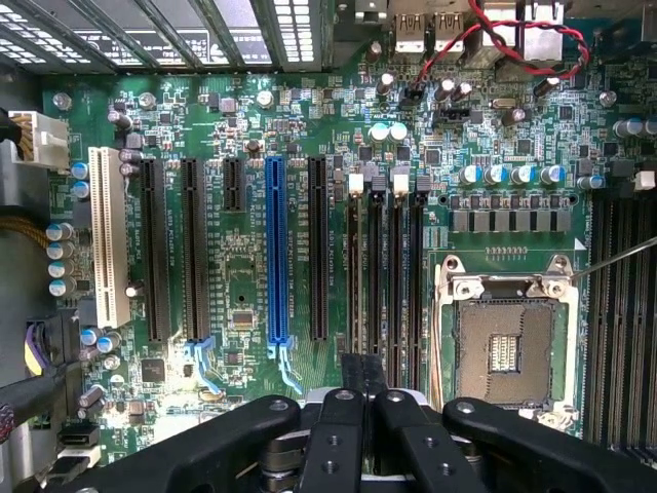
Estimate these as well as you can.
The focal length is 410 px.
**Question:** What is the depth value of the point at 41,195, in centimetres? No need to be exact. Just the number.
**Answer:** 20

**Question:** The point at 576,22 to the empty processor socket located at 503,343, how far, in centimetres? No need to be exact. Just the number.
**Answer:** 16

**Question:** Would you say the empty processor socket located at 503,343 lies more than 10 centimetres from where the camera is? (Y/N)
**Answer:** Y

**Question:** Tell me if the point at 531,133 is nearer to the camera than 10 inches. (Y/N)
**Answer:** Y

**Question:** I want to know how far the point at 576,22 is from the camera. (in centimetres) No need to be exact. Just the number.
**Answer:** 19

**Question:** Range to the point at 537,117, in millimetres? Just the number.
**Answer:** 199

